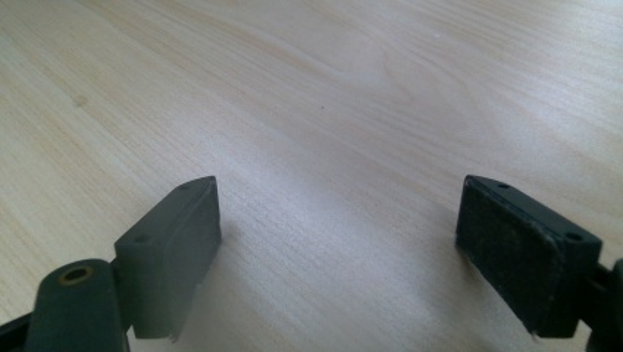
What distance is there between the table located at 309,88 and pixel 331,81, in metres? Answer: ~0.010 metres.
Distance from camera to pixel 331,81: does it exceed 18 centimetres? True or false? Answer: False.
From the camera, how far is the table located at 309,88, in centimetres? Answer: ~13.6 centimetres.
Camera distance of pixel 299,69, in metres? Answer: ~0.142 metres.
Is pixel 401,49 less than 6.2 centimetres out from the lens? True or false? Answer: False.
